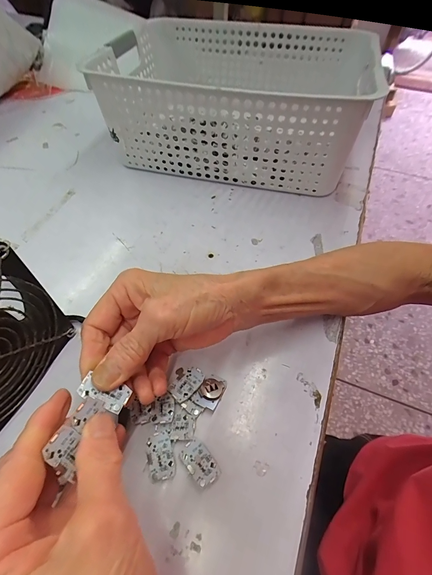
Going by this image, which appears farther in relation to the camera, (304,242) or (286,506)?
(304,242)

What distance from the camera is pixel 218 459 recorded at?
0.683 ft

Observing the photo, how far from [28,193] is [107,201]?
11.6 cm

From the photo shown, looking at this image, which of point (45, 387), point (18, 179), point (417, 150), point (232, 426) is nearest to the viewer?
point (232, 426)

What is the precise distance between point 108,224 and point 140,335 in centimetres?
23.3

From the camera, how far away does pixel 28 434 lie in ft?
0.46

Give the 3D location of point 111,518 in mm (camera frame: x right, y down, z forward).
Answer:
(-43, 95, 119)

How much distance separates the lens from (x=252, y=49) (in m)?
0.49

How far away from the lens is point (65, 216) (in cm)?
37.6

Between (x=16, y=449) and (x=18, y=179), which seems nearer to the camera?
(x=16, y=449)

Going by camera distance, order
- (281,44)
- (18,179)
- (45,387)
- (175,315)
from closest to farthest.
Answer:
(175,315)
(45,387)
(18,179)
(281,44)

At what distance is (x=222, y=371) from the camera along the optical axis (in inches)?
9.79

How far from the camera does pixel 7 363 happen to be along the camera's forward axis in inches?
8.08

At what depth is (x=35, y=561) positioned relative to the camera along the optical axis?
0.11m

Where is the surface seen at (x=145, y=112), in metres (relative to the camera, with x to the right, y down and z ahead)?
(-0.086, -0.214, 0.354)

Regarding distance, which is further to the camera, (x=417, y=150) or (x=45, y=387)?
(x=417, y=150)

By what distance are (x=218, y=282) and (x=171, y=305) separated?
0.124 ft

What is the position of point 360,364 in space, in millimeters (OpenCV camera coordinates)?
(540, 289, 1087)

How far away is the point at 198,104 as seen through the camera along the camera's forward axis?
1.065ft

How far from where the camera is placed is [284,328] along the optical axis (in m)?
0.27

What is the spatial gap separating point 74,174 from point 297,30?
16.19 inches

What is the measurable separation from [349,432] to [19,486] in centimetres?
103.4

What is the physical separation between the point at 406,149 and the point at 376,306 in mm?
2526
